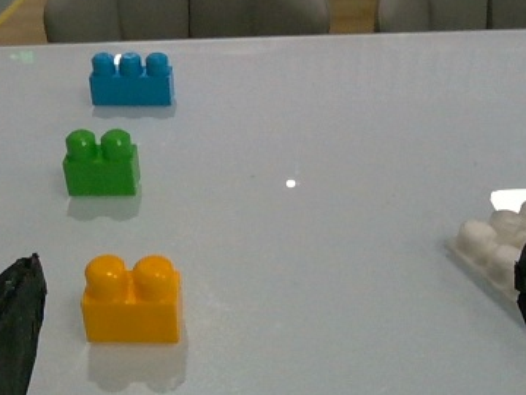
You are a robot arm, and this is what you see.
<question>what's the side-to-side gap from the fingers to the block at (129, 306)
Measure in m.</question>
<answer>0.063 meters to the left, approximately.</answer>
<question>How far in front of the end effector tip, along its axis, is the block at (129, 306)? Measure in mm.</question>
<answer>About 198 millimeters.</answer>
